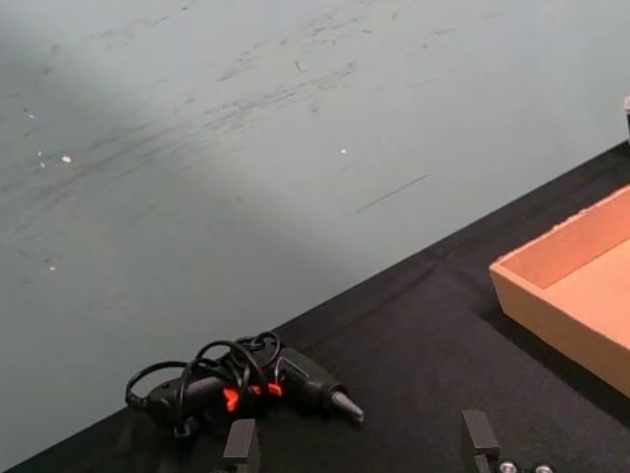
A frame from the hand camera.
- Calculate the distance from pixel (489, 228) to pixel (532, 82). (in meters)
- 0.407 meters or so.
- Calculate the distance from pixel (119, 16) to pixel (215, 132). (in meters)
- 0.168 meters or so.
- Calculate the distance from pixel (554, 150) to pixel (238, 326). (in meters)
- 0.561 meters or so.
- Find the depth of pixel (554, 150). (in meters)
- That's 0.798 meters.
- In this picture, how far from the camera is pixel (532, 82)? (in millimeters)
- About 750 millimeters from the camera.
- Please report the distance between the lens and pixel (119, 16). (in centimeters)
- Roughly 59.3 centimeters.
